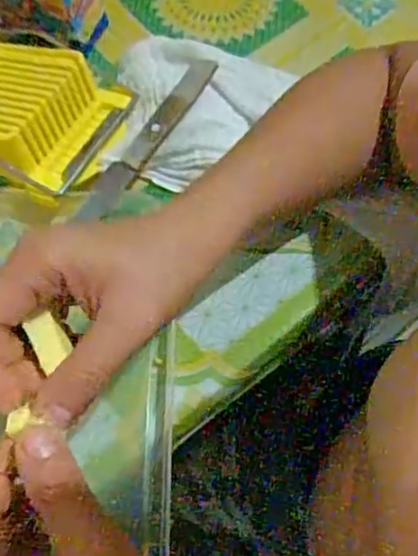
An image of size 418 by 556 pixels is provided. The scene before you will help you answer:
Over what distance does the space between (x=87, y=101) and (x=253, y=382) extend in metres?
0.254

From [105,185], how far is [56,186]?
1.44 inches

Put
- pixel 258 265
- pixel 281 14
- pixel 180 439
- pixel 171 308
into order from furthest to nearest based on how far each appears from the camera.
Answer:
pixel 281 14 > pixel 258 265 > pixel 180 439 > pixel 171 308

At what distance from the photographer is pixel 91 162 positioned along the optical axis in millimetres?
457

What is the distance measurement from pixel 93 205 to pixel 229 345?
149 mm

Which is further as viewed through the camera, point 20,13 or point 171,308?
point 20,13

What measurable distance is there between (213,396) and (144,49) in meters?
0.296

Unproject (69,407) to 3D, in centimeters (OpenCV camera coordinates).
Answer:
(-5.8, 5.6, 24.9)

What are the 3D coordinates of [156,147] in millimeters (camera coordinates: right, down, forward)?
(-38, -96, 457)

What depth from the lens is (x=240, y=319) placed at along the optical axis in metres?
0.418

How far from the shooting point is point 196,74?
472mm

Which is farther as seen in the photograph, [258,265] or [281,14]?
[281,14]

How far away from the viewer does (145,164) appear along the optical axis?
1.501 ft

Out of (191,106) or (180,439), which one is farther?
(191,106)

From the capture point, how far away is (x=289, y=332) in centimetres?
41.2

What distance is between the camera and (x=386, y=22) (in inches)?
20.83

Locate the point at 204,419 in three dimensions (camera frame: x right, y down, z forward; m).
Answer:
(-0.002, 0.100, 0.395)

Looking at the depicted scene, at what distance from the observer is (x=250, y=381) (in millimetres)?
403

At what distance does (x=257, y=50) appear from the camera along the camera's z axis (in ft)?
1.687

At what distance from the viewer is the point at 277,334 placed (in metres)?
0.412

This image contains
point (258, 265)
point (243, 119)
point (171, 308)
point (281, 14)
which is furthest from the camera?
point (281, 14)

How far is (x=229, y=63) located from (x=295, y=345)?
0.792 ft

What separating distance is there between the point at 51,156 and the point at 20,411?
26.1 centimetres
